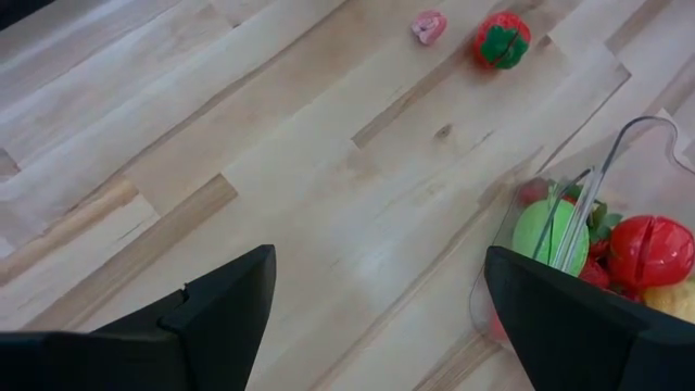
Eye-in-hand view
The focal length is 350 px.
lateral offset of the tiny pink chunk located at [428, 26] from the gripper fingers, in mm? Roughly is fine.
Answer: right by 56
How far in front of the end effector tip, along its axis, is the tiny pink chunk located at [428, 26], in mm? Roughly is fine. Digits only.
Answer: 235
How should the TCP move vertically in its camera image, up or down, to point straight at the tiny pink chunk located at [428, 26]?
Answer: up
